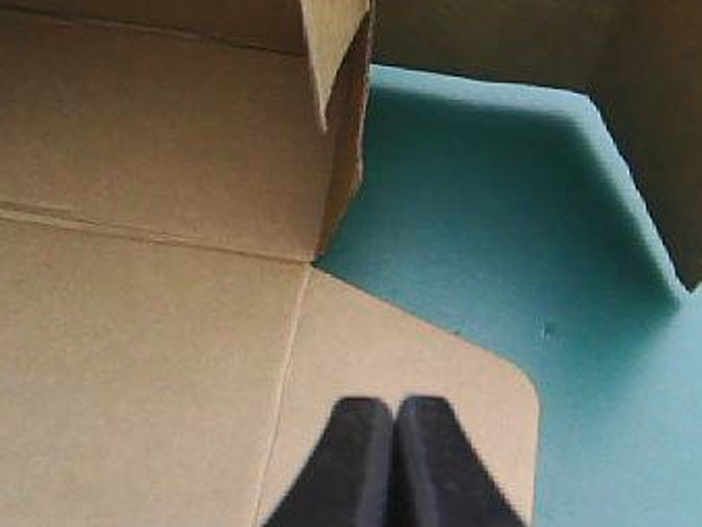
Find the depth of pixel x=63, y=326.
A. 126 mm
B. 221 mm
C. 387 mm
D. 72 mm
C.
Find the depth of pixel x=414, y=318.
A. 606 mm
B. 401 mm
B.
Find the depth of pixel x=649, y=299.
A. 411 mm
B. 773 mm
A.
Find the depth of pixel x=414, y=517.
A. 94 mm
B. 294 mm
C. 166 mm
A.
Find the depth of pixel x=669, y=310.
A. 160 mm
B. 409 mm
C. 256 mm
B.
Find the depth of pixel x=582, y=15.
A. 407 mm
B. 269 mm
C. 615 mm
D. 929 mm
A.
